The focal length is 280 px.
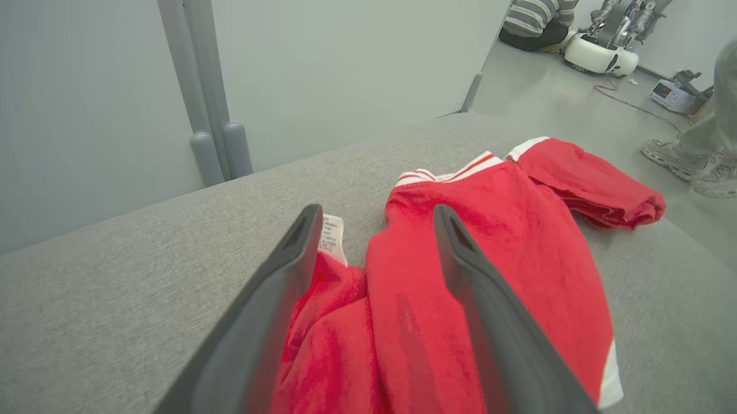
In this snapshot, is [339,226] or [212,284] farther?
[339,226]

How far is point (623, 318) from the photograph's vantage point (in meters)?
0.22

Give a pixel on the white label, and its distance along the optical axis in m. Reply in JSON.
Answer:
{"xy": [331, 236], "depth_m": 0.221}

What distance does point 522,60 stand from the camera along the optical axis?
6.710ft

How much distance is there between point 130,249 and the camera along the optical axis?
183 millimetres

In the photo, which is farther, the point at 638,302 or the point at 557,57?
the point at 557,57

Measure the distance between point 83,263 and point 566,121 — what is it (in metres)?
1.78

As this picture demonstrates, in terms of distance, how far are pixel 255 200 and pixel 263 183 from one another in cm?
2.4

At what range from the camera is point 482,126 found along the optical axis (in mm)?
433

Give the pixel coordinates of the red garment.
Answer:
(427, 295)

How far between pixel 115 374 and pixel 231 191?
0.14 metres

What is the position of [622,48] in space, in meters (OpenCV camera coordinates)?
(1.904, -1.147, 2.026)

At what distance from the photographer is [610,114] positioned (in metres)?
1.60

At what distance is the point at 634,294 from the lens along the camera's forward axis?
24.5 centimetres

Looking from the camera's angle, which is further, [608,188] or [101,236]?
[608,188]

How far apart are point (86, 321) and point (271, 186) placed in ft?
0.48

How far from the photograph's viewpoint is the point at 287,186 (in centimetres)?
25.1

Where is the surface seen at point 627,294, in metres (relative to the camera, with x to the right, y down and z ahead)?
(0.230, 0.085, 0.243)

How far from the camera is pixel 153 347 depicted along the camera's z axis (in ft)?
0.47
